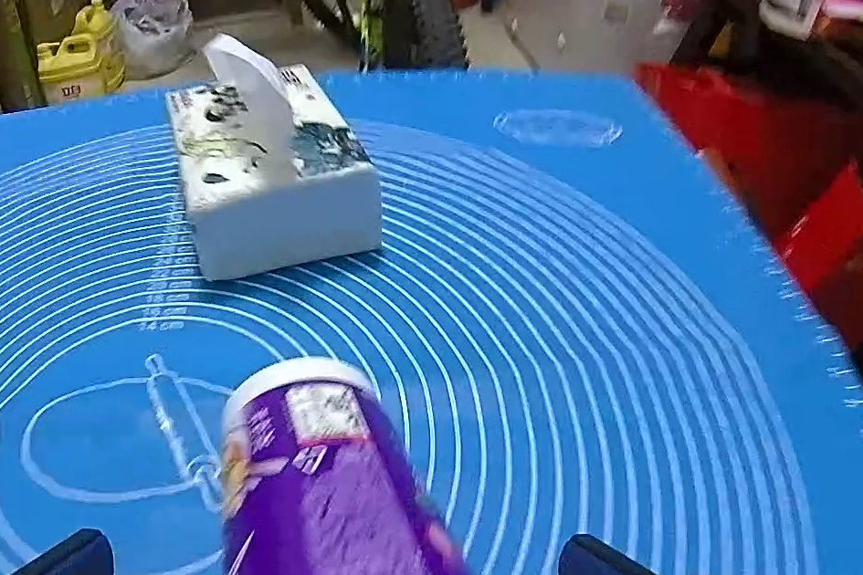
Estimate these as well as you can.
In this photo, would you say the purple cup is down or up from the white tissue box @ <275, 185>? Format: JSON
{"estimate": "down"}

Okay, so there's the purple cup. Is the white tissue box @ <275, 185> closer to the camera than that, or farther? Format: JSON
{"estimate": "farther"}

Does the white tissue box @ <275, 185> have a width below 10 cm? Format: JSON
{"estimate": true}

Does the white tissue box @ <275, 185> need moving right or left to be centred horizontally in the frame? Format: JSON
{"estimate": "right"}

